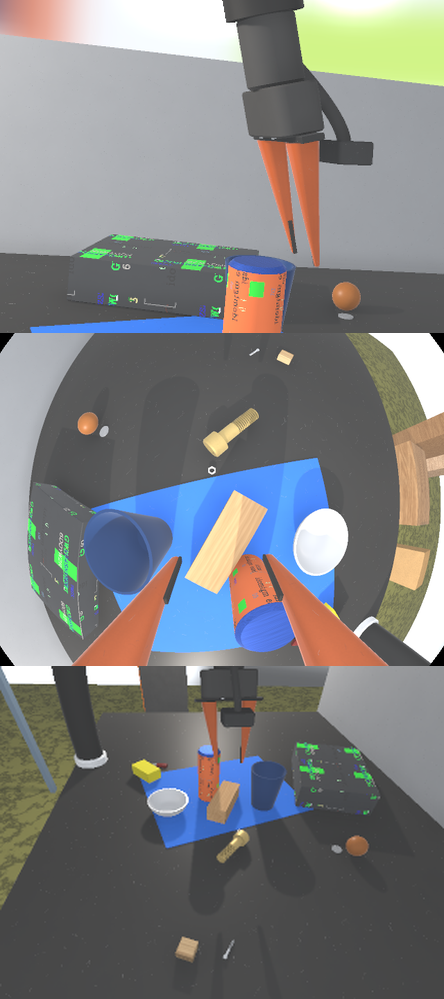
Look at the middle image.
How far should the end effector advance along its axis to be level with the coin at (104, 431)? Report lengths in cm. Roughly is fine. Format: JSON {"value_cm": 17}
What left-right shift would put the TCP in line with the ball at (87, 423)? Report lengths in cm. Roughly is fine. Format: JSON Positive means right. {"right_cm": -23}
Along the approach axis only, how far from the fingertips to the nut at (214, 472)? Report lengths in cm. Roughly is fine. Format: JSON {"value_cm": 14}
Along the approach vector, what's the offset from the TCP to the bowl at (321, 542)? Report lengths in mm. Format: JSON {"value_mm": 112}
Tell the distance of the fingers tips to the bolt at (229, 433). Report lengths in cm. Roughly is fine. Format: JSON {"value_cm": 17}
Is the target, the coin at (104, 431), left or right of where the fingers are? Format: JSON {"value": "left"}
